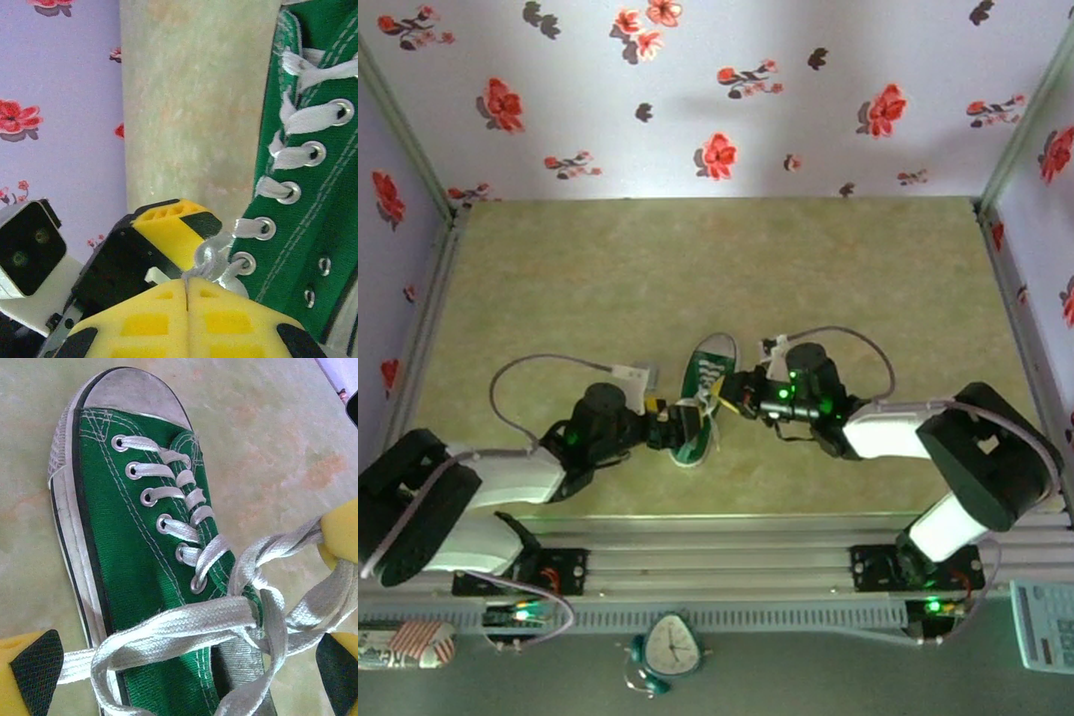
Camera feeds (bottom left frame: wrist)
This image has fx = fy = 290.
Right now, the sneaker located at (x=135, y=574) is 43 mm from the gripper tips.
